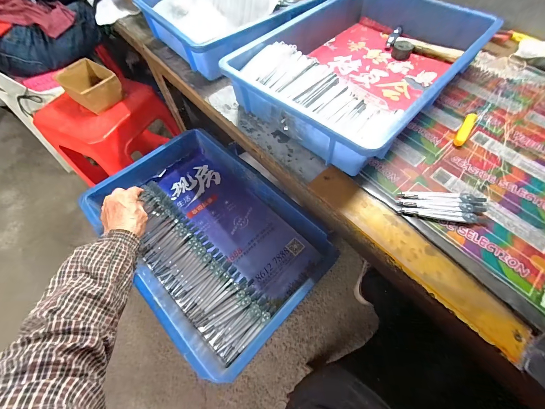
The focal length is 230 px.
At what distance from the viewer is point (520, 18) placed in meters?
0.513

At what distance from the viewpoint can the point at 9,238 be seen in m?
1.022

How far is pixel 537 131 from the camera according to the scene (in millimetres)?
393

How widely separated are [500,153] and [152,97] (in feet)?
2.870

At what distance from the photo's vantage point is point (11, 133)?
4.324 feet

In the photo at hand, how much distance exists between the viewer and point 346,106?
13.95 inches

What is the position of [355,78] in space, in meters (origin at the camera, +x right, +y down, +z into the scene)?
(0.163, -0.248, 0.464)

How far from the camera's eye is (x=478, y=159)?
365 millimetres

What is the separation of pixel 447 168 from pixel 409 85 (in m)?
0.191

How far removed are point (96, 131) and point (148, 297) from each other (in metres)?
0.558

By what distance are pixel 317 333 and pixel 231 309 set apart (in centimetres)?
54.3

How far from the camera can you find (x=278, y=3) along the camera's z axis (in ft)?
1.480

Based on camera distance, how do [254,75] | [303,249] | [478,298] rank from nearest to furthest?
[478,298]
[254,75]
[303,249]

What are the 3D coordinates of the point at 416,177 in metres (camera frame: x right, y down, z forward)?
(0.214, -0.040, 0.349)

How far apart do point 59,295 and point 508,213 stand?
1.902ft

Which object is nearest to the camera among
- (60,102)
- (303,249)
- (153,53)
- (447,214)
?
(447,214)

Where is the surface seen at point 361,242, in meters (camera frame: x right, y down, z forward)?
(0.120, 0.051, 0.317)

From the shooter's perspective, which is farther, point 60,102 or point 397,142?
point 60,102

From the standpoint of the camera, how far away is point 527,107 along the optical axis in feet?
1.390

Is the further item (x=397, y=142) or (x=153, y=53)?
(x=153, y=53)

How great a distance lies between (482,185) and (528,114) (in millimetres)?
208

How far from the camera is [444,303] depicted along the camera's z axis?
26.3cm

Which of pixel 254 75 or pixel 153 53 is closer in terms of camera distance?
pixel 254 75
